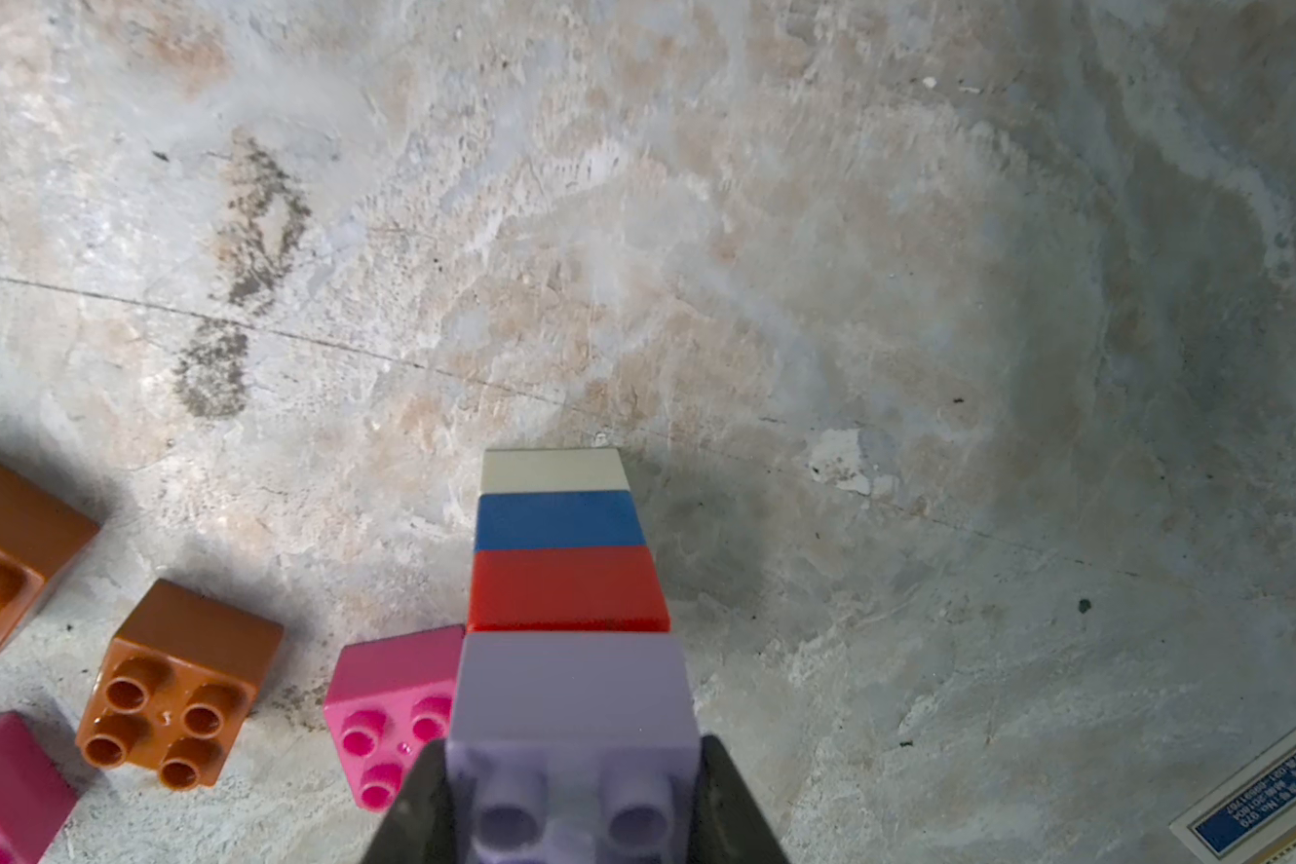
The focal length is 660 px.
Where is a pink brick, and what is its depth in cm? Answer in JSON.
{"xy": [397, 679], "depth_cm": 15.1}
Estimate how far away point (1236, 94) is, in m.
0.14
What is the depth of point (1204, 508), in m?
0.17
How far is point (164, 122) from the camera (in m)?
0.12
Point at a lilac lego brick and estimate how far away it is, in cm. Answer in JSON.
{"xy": [572, 748], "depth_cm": 8.0}
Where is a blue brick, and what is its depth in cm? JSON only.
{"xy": [572, 516], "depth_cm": 12.5}
